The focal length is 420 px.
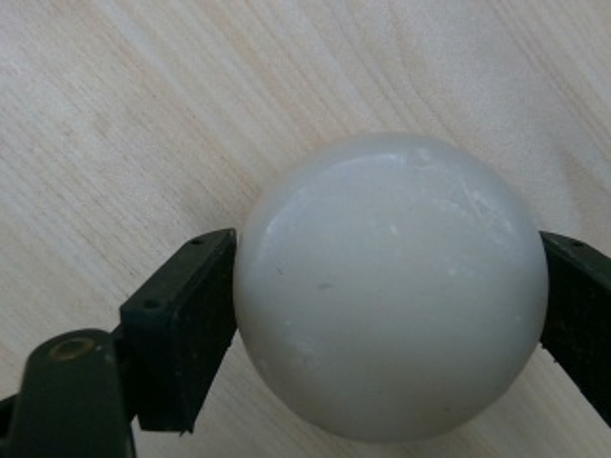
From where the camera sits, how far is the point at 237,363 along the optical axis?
0.12m

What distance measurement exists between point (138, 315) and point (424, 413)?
0.05 m

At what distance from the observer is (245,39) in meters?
0.11

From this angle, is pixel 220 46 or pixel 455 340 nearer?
pixel 455 340

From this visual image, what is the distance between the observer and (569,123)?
4.24 inches

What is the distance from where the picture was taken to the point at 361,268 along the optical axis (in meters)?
0.07

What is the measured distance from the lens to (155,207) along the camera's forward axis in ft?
0.38

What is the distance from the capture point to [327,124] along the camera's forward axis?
0.362 feet

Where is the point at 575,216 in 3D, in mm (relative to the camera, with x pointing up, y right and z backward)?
(4, 77, -111)

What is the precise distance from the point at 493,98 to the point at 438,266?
0.200 feet

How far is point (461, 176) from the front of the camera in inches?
2.92

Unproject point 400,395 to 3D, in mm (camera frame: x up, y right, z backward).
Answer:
(-32, 18, -77)

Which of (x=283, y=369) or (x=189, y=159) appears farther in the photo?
(x=189, y=159)

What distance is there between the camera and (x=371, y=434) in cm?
8.0

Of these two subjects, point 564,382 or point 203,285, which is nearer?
point 203,285

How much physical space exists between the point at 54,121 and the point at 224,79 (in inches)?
1.78

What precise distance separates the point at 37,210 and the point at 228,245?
0.06m

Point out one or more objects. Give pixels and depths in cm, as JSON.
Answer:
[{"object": "white ball", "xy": [390, 285], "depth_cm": 7.4}]
